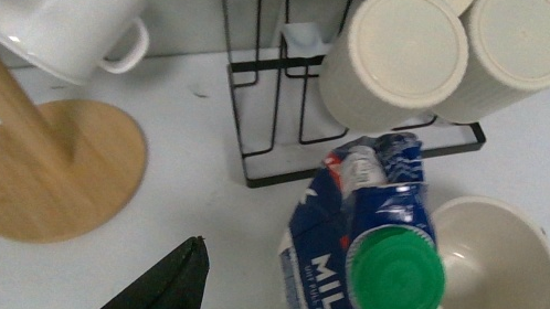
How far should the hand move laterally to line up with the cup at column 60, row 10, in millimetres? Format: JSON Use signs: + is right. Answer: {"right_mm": -162}
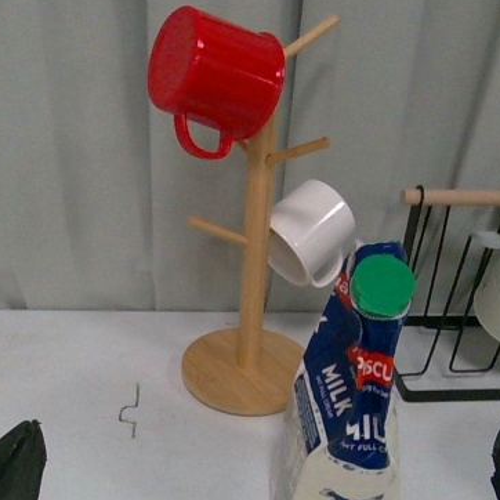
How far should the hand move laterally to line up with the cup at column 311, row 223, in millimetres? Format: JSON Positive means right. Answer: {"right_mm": 77}
